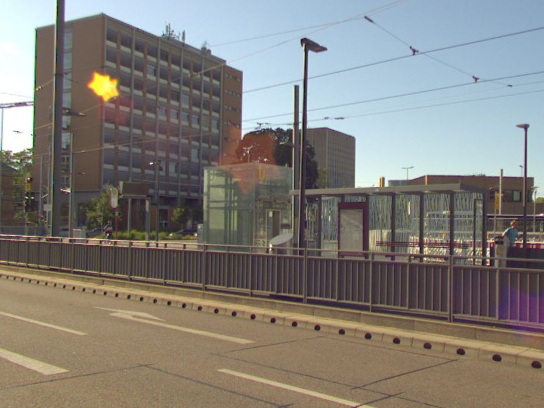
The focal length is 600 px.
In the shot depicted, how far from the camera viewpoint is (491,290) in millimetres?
8036

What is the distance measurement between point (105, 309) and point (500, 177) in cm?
4969

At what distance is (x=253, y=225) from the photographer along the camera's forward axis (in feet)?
90.7

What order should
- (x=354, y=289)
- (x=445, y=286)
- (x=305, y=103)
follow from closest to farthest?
(x=445, y=286), (x=354, y=289), (x=305, y=103)

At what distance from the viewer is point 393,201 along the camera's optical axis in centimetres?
2173

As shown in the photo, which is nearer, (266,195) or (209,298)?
(209,298)

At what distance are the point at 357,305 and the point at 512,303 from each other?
261cm

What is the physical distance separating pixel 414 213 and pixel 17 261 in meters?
13.3

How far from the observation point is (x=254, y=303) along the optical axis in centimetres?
1125

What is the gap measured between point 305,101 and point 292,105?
14.6m

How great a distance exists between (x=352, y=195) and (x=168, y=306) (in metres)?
10.2

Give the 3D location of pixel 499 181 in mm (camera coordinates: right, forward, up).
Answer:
(26599, 67836, 2534)

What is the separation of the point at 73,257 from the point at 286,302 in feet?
25.6

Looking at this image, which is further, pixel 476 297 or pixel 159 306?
pixel 159 306

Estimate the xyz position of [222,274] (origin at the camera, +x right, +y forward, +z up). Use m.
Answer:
(-0.97, 12.09, -1.38)

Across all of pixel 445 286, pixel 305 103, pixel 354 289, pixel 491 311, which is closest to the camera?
pixel 491 311

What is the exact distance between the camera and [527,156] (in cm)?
1831

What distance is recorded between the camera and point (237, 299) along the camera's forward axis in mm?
11731

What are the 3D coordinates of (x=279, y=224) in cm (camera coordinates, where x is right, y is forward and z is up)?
(42, 2916, -97)

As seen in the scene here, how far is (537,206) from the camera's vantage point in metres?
67.9

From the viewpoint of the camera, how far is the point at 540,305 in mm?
7541

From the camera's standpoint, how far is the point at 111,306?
41.9 feet

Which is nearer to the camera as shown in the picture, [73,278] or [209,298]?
[209,298]
